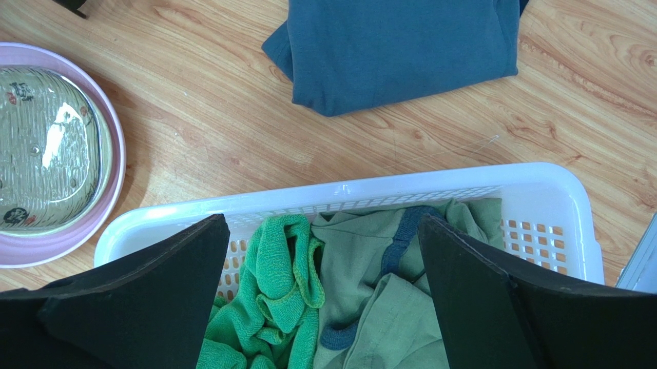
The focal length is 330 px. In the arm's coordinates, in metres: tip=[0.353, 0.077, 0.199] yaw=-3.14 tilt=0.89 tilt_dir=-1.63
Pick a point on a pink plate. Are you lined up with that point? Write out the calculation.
Pink plate: pixel (26, 251)
Spot straight below the gripper: (316, 208)
Gap right in the image ~ -0.266 m
Gap up in the image ~ -0.045 m
Image right, in the arm's axes = (cos(yaw), sin(yaw)) = (cos(-3.14), sin(-3.14)) = (-1.000, -0.002)
Image up, in the arm's axes = (-sin(yaw), cos(yaw)) = (0.002, -1.000)
Move = gap right * image right + gap up * image up = -0.266 * (-1.000, -0.002) + (-0.045) * (0.002, -1.000) = (0.266, 0.046) m
Goal = tip + move = (0.353, 0.077) + (0.266, 0.046) = (0.619, 0.123) m
Length of the move = sqrt(0.266**2 + 0.046**2) = 0.270 m
Lined up (within 0.02 m)? 0.270 >= 0.02, so no
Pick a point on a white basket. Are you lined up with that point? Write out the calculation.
White basket: pixel (539, 190)
Spot straight below the gripper: (316, 208)
Gap right in the image ~ 0.165 m
Gap up in the image ~ 0.013 m
Image right, in the arm's axes = (cos(yaw), sin(yaw)) = (cos(-3.14), sin(-3.14)) = (-1.000, -0.002)
Image up, in the arm's axes = (-sin(yaw), cos(yaw)) = (0.002, -1.000)
Move = gap right * image right + gap up * image up = 0.165 * (-1.000, -0.002) + 0.013 * (0.002, -1.000) = (-0.165, -0.013) m
Goal = tip + move = (0.353, 0.077) + (-0.165, -0.013) = (0.188, 0.064) m
Length of the move = sqrt((-0.165)**2 + (-0.013)**2) = 0.166 m
Lined up (within 0.02 m)? 0.166 >= 0.02, so no
